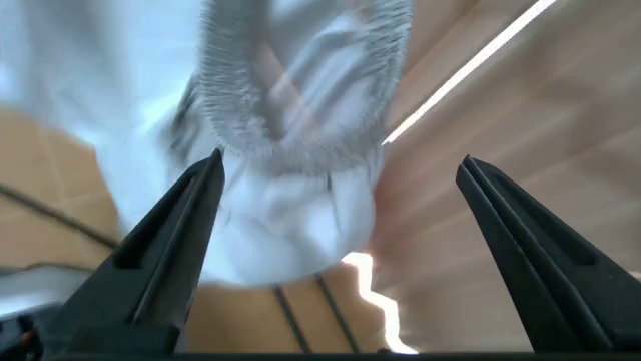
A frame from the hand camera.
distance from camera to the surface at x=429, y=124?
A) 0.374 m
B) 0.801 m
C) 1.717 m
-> B)
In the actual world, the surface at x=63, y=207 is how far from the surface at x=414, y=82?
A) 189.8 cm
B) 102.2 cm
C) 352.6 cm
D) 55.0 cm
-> B)
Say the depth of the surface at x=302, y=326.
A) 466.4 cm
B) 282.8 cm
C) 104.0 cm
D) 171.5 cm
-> C)
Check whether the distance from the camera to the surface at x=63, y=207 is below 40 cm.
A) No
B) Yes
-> A)
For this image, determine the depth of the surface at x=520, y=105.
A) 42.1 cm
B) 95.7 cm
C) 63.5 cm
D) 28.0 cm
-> C)
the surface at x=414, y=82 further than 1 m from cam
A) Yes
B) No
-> B)
